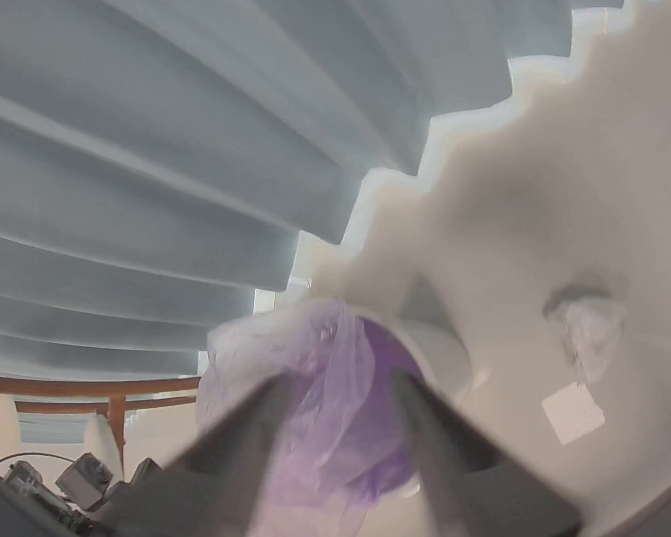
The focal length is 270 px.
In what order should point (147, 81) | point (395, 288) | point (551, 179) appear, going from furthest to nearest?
point (395, 288) > point (551, 179) > point (147, 81)

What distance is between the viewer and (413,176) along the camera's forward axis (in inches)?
20.87

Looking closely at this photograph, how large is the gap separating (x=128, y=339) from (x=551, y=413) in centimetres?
90.1

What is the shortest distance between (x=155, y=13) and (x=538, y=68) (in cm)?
62.8

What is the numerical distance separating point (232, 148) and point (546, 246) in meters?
0.496

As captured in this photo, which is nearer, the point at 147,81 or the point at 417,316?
the point at 147,81

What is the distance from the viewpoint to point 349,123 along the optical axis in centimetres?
37.2

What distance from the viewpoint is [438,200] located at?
490mm

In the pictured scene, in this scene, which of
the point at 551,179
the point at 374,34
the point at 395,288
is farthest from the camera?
the point at 395,288

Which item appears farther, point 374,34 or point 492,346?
point 492,346

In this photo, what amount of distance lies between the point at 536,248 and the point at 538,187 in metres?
0.104

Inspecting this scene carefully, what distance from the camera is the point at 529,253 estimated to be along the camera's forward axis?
379 mm

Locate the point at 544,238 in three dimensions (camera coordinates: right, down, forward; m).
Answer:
(0.331, -0.040, 0.365)

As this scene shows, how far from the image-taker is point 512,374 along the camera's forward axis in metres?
0.372

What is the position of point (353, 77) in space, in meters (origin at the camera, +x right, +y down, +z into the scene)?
(0.021, -0.231, 0.286)

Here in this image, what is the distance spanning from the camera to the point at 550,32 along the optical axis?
0.268m

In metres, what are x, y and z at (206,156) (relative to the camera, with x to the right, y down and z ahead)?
(-0.170, -0.143, 0.321)

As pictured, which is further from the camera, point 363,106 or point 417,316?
point 417,316

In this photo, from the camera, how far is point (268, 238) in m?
0.583

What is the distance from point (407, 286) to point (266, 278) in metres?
0.303

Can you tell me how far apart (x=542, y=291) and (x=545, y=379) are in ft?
0.447

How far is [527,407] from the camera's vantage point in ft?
1.140

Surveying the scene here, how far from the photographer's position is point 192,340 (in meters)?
0.744
